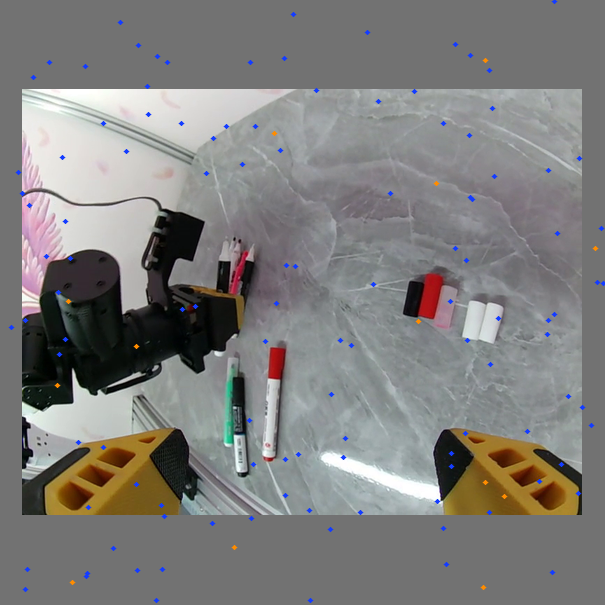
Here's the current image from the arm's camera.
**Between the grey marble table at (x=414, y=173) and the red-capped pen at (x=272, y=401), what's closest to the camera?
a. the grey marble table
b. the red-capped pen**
a

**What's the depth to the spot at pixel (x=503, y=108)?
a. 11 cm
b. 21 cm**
b

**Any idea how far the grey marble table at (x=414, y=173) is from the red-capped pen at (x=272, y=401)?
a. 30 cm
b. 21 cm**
a

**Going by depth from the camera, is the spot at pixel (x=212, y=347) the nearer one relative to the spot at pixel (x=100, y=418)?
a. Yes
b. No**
a

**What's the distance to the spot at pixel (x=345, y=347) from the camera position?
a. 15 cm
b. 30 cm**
b

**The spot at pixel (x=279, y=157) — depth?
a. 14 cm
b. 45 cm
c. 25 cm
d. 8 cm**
b

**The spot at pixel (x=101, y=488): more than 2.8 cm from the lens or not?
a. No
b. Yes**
b

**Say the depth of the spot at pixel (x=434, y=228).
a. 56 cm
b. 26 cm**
b

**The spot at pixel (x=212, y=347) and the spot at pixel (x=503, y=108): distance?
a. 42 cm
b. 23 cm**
a

